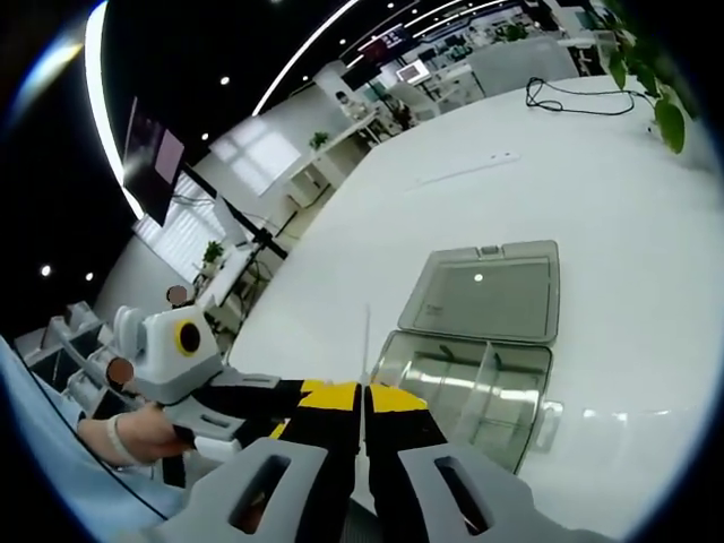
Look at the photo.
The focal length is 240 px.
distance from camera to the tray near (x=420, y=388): 0.223 m
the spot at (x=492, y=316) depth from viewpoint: 0.196 m
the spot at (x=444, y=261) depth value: 0.282 m
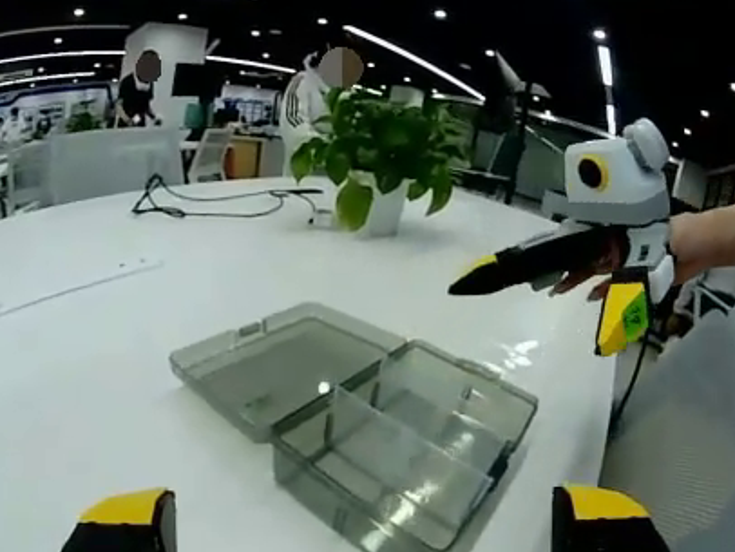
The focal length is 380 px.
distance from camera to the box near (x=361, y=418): 0.226 m
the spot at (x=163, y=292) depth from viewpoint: 0.407 m
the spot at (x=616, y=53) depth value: 3.165 m
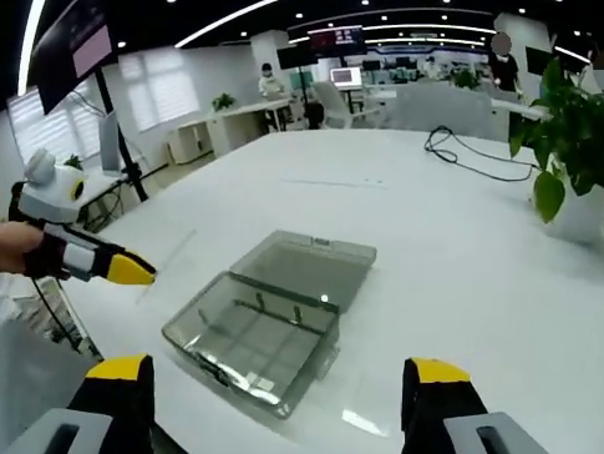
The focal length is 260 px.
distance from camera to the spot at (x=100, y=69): 0.664 m
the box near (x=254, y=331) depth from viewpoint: 0.283 m
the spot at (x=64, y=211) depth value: 0.190 m
